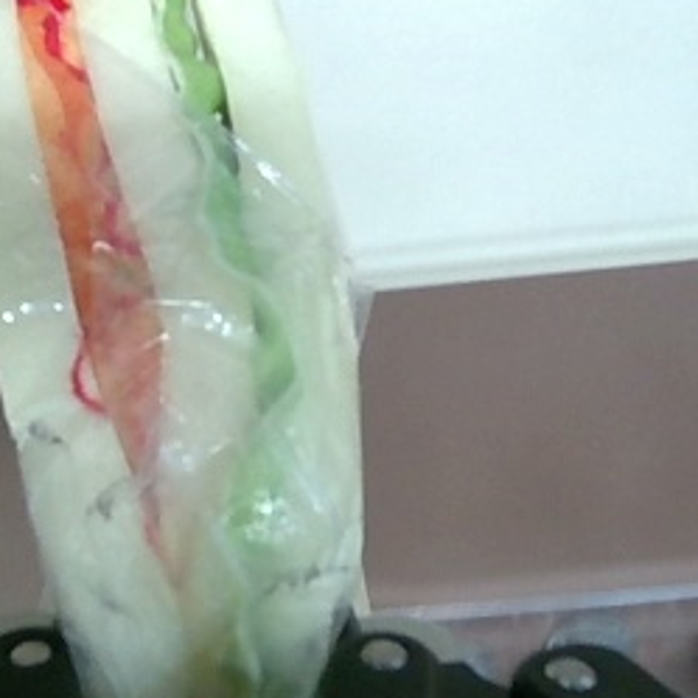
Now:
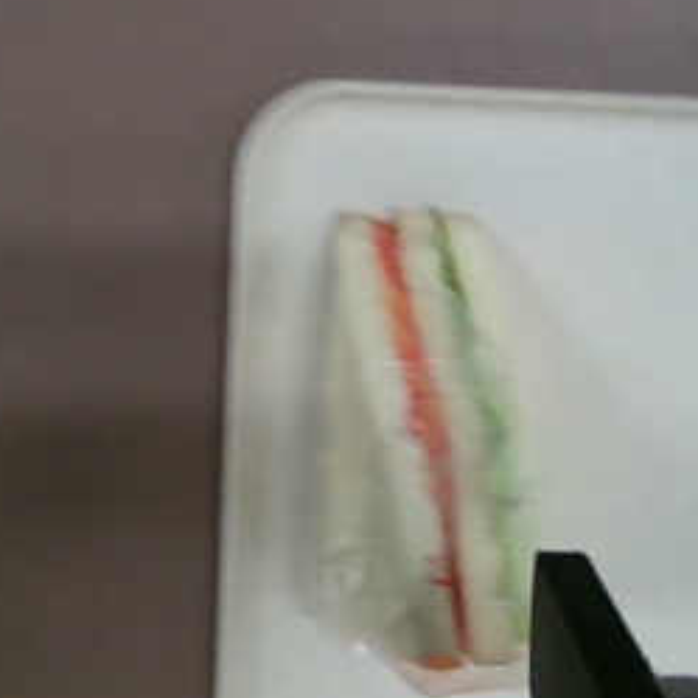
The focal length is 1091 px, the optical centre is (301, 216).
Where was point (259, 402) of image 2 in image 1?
out of view
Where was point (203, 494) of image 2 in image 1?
hidden
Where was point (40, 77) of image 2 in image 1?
out of view
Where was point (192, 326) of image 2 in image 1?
out of view
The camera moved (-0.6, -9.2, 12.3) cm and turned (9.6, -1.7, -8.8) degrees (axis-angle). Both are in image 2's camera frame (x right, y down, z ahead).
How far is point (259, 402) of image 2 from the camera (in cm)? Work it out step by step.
Match in image 1: out of view, so can't triangulate
Estimated depth ≈ 37.9 cm
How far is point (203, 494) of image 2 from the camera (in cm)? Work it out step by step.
Match in image 1: hidden, so can't triangulate
Estimated depth ≈ 38.8 cm
